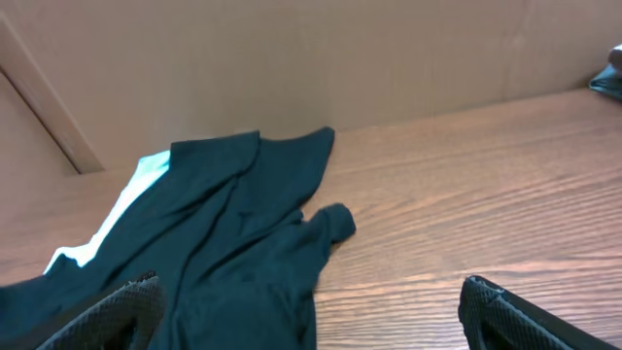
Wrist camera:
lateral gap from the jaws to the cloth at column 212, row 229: 4.4 inches to the left
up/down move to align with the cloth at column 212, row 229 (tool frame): 5.5 inches down
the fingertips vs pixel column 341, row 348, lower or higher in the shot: higher
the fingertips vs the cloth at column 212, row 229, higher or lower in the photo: lower
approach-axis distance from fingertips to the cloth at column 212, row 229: 8.8 inches
